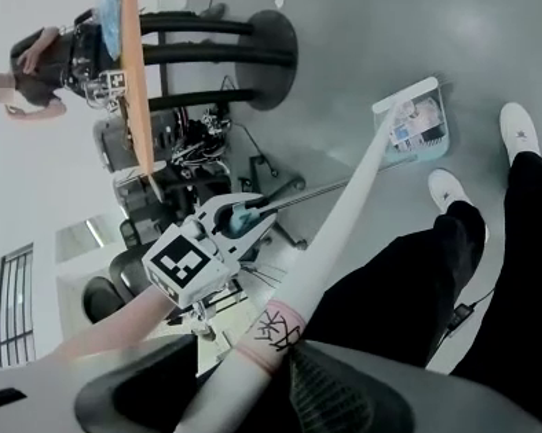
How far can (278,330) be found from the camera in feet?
0.297

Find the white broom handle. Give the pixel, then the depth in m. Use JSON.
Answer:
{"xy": [256, 355], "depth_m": 0.082}

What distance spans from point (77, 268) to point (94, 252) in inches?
13.61

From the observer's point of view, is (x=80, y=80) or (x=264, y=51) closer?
(x=80, y=80)

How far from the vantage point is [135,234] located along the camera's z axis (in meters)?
1.878

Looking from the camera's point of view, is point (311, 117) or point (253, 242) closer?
point (253, 242)

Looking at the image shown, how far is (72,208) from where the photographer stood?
2.199 metres

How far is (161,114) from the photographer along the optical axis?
1.990 metres

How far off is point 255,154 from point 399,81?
0.972m

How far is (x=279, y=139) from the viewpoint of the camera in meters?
1.182

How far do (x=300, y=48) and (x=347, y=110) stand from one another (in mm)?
390

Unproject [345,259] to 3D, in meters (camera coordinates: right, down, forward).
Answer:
(0.403, 0.222, 1.083)

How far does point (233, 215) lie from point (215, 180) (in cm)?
75.2

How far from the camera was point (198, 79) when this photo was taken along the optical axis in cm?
168.9

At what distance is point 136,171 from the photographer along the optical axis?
2193 millimetres

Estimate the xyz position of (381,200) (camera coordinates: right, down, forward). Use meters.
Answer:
(0.460, -0.072, 0.834)

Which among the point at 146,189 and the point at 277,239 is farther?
the point at 146,189

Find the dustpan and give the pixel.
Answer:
[420,127]

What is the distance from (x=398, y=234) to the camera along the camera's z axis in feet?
2.675
